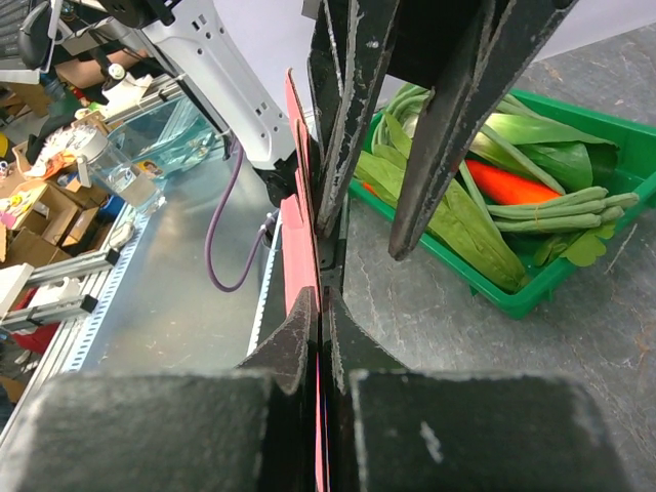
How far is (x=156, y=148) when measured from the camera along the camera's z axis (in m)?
0.891

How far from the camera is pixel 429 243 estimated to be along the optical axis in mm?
442

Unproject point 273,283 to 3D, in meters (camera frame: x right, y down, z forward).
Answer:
(-0.077, 0.054, 0.586)

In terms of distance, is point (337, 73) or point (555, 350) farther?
point (555, 350)

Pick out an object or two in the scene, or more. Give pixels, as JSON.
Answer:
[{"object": "thin pink card", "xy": [297, 220]}]

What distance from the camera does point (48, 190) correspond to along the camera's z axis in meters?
2.579

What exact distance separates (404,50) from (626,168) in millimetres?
430

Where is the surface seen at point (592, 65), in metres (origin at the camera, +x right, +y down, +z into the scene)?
(0.386, -0.263, 0.574)

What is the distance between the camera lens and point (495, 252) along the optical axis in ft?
1.314

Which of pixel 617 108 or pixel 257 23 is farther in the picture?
pixel 257 23

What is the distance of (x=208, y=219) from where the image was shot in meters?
0.758

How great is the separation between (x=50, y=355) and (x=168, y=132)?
644 mm

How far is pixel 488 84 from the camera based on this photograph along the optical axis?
0.347ft

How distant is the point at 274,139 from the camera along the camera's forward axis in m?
0.485

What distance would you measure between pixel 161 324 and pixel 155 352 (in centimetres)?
4.9

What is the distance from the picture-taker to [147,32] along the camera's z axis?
38.8 centimetres

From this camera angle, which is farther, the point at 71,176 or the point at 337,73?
the point at 71,176

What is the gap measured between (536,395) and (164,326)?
0.670 meters
